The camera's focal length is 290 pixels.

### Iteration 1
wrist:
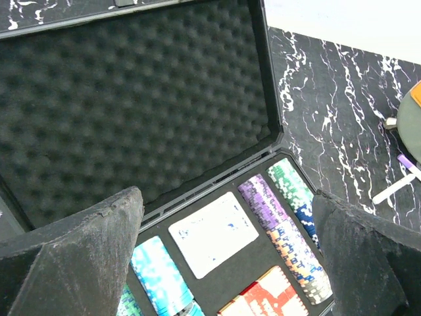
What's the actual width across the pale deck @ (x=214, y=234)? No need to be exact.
It's about 0.09 m across.

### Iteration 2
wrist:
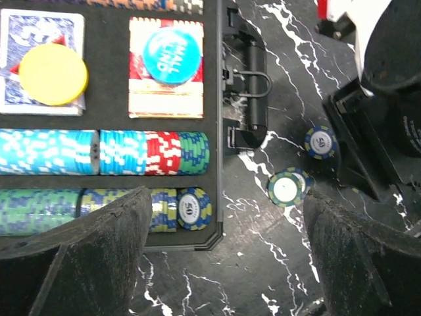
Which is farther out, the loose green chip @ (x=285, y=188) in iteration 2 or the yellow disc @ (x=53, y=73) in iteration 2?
The loose green chip lies farther out.
